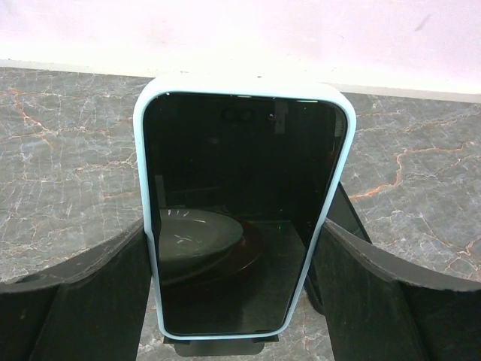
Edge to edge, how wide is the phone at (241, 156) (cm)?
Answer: 7 cm
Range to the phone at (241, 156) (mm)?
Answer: 105 mm
